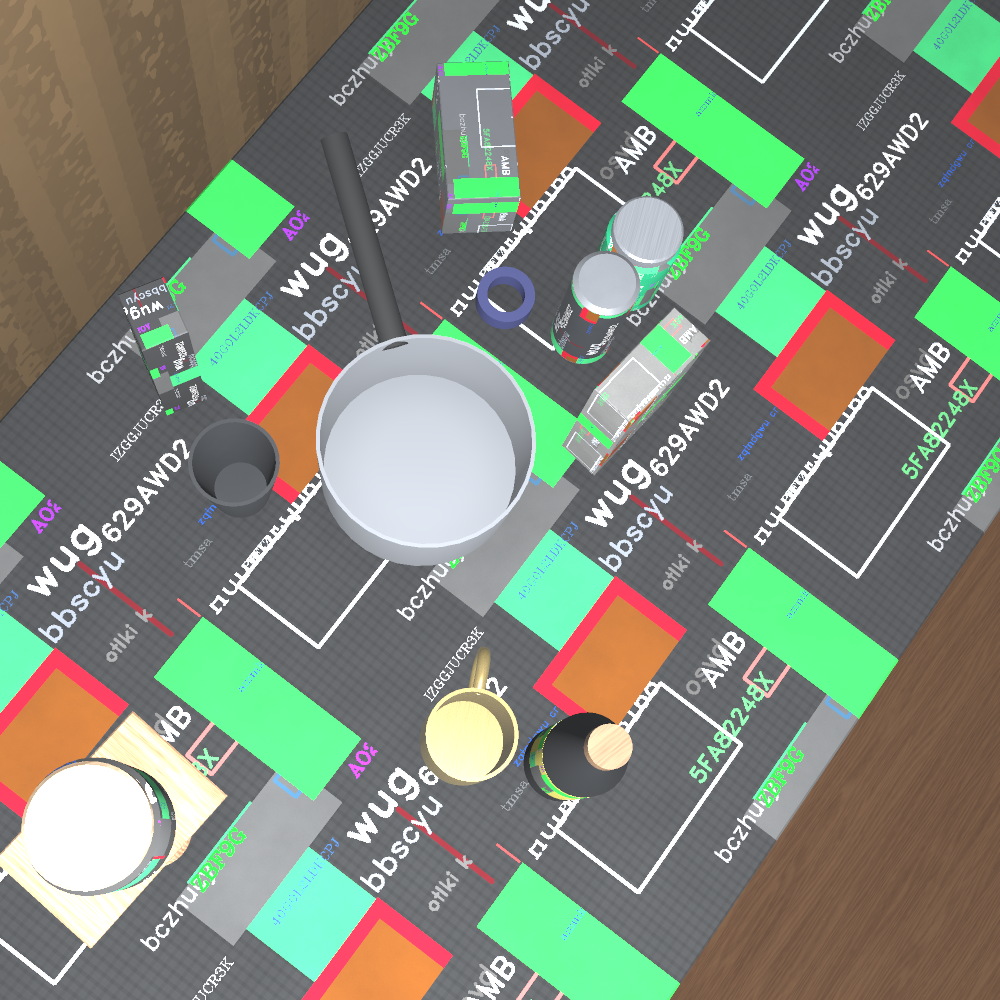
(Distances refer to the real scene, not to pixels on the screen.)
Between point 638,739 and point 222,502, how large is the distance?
0.385 metres

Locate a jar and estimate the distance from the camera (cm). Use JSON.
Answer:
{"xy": [645, 241], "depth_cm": 123.5}

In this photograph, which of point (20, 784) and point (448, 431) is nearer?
point (20, 784)

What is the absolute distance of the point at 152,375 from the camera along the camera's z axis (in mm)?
1174

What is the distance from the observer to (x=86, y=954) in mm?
1189

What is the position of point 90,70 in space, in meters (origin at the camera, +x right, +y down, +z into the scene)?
(-0.427, -0.448, 1.631)

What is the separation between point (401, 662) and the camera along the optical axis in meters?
1.261

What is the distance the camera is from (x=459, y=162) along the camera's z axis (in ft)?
4.194

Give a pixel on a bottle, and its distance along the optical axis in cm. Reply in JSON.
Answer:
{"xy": [577, 757], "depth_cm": 107.4}

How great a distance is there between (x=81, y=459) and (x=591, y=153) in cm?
51.1

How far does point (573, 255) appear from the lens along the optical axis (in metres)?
1.351

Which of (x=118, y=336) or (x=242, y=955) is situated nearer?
(x=242, y=955)

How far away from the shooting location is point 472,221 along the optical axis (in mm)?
1320

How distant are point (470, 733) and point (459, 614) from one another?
97 millimetres

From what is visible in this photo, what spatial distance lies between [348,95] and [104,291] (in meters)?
0.833

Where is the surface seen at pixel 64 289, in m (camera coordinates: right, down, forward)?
(-0.547, -0.264, 1.963)

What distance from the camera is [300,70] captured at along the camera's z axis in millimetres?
2188

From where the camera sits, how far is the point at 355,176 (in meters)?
1.221

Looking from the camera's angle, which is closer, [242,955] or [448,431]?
[242,955]
